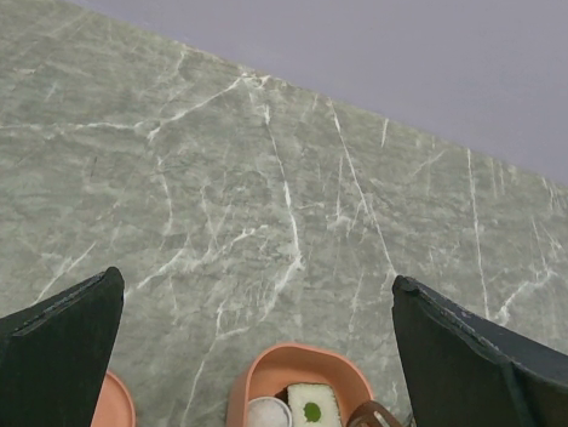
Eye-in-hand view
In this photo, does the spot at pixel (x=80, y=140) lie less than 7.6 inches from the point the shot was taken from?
no
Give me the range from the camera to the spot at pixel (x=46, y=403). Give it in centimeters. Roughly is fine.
~10 centimeters
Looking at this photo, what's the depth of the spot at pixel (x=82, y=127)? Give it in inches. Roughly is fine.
~16 inches
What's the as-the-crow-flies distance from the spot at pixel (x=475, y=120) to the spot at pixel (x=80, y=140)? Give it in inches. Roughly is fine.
~21 inches
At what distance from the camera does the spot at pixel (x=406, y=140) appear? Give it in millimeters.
~645 millimeters
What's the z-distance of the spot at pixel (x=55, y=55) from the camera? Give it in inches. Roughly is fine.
~18 inches
